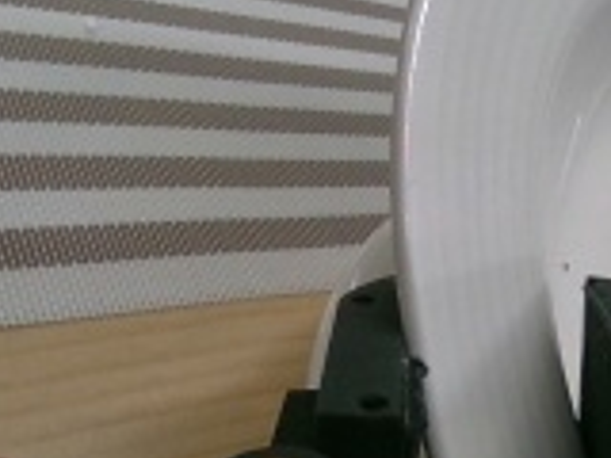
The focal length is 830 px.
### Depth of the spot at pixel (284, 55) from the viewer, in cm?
Estimated at 29.8 cm.

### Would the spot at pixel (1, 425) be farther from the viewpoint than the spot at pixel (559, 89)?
Yes

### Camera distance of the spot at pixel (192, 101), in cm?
Approximately 25.8 cm.

